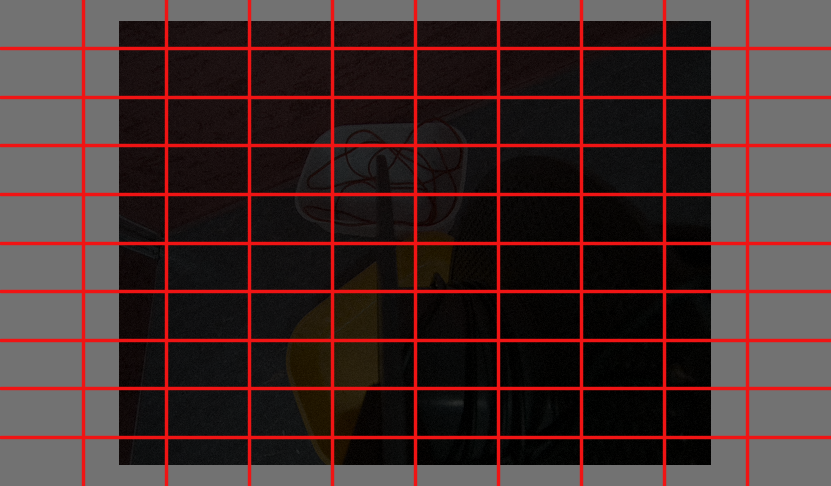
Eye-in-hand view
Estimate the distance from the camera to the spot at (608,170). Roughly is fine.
40 cm

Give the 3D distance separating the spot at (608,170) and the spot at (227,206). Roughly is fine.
64 cm

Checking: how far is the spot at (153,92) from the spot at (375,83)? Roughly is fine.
29 cm

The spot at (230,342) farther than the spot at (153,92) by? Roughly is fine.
7 cm

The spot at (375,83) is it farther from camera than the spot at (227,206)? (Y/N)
N

